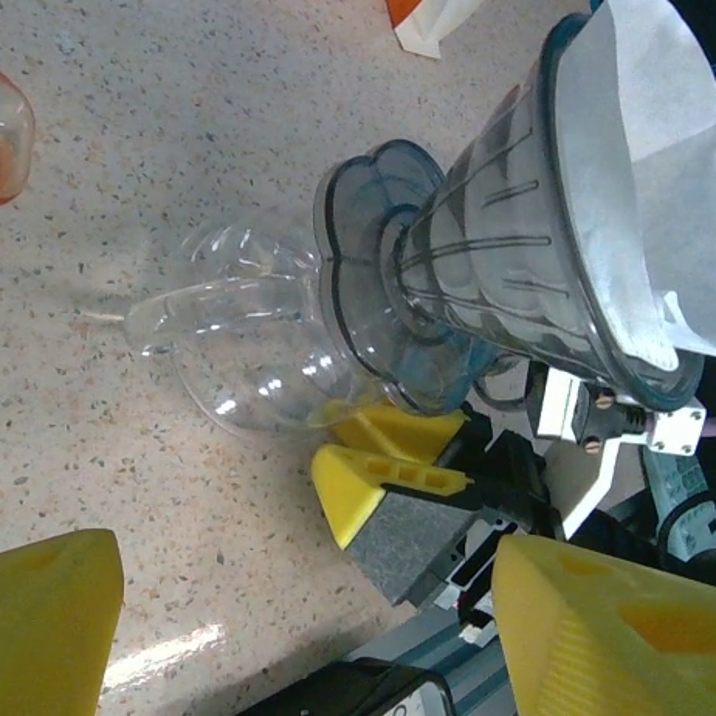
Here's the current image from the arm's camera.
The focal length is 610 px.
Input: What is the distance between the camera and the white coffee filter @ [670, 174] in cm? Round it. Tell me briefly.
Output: 17 cm from the camera.
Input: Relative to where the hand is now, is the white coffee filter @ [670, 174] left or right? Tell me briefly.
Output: That's right.
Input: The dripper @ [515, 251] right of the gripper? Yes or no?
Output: Yes
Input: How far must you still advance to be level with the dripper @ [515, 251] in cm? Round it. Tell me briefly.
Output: About 7 cm.
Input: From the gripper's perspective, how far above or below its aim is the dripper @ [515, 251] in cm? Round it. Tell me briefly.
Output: Shift 3 cm up to line up.
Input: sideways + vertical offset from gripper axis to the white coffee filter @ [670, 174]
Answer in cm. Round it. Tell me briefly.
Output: Go 10 cm right and 4 cm up.
